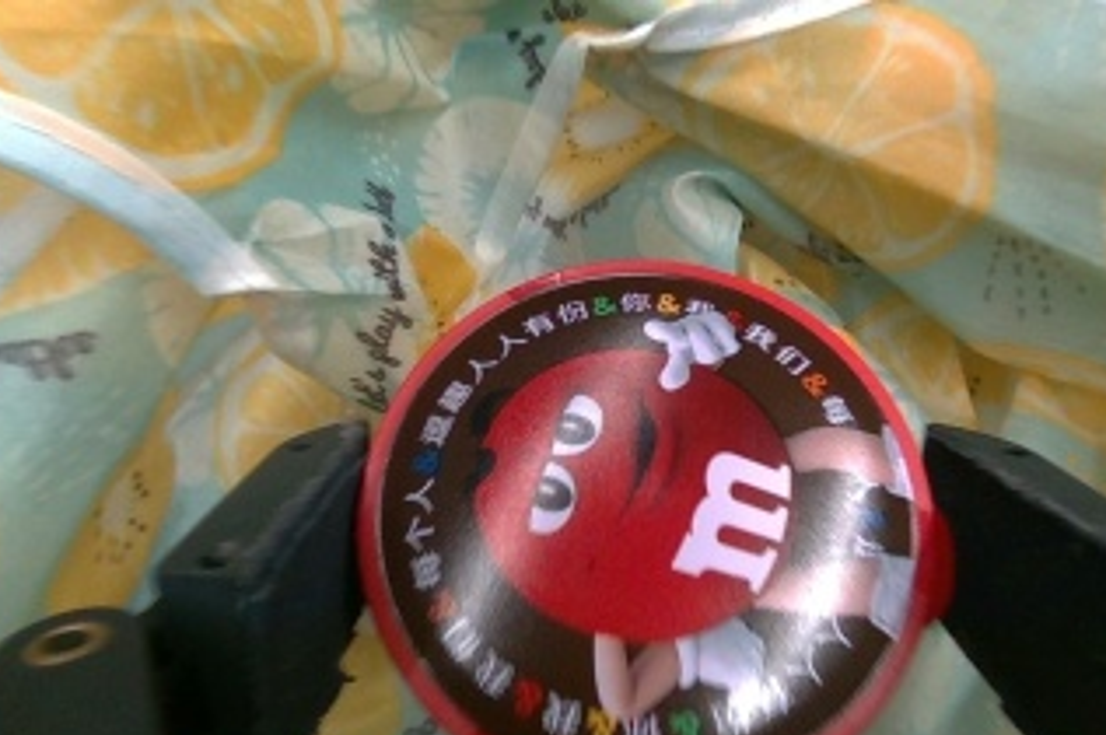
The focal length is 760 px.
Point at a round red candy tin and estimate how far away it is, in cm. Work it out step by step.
Position in the image: (656, 565)
Edges: (453, 733), (846, 339)
Apparent size = √((846 - 453)² + (733 - 339)²) = 556 px
Real size ≈ 5.6 cm
Depth = focal length · real size / apparent size = 760 · 5.6 / 556 = 7.7 cm
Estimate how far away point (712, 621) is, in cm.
7.1
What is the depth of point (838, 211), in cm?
13.1
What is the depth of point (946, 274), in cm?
12.8
